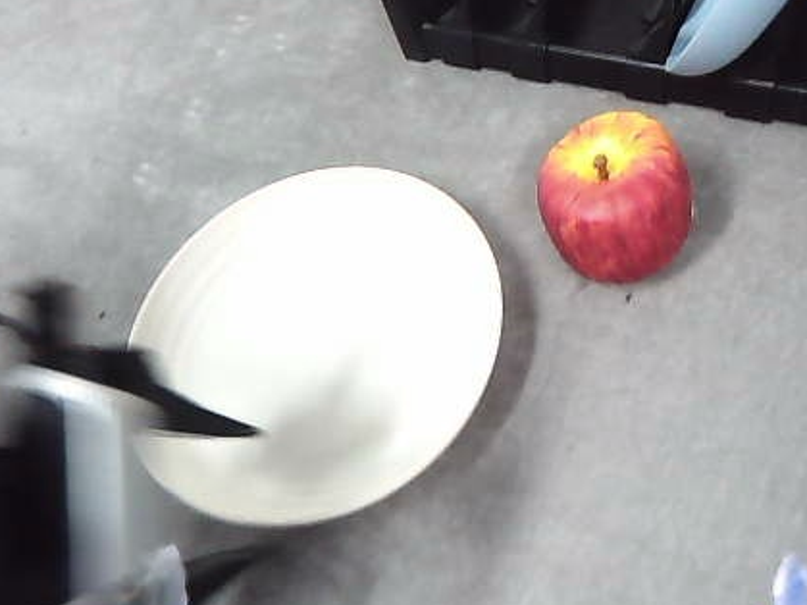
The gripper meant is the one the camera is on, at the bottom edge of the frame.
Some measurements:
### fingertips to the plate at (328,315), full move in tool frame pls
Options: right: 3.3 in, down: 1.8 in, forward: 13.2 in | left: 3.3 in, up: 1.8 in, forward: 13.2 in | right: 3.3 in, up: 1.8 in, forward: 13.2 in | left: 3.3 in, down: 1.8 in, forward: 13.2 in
left: 3.3 in, down: 1.8 in, forward: 13.2 in

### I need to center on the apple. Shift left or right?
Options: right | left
right

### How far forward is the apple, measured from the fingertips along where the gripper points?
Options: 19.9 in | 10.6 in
10.6 in

